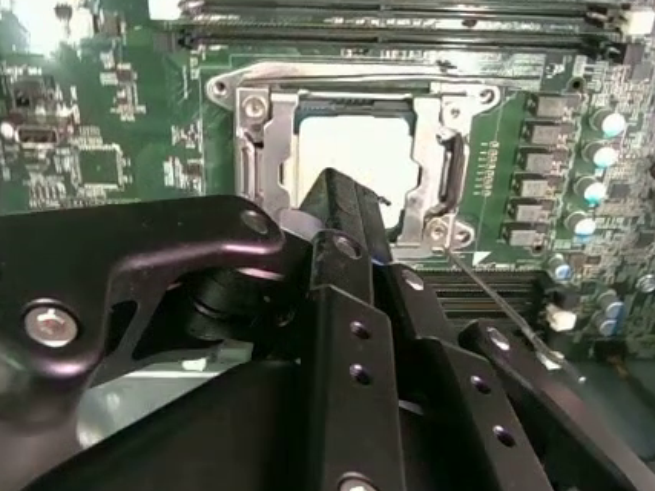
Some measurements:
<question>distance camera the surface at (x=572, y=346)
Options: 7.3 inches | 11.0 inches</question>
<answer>11.0 inches</answer>
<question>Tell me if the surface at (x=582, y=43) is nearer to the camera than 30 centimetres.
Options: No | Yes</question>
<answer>Yes</answer>
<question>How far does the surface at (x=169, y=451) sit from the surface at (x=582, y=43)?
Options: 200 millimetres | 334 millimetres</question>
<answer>200 millimetres</answer>
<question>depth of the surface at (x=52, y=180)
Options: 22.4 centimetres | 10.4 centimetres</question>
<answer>22.4 centimetres</answer>
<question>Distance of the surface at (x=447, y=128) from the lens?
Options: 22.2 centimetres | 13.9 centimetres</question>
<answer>22.2 centimetres</answer>
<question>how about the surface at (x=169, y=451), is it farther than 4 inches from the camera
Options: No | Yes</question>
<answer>No</answer>
